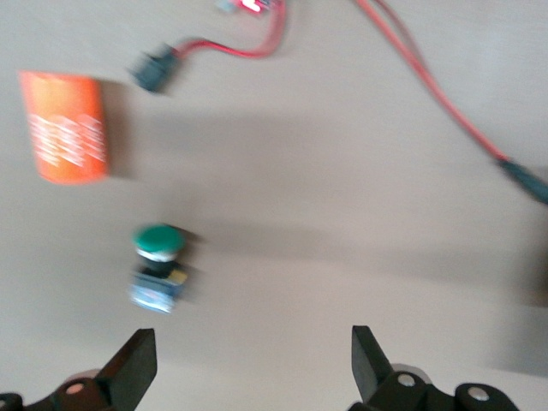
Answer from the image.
What length does the green-capped button have? Use mm. Return JSON.

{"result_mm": 42}

Please tell me the depth of the green-capped button as seen from the camera. Use mm. Return JSON.

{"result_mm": 287}

Estimate the true distance between the green-capped button at (152, 239) and the orange numbered cylinder at (63, 104). Use mm. Return JSON.

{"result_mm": 124}

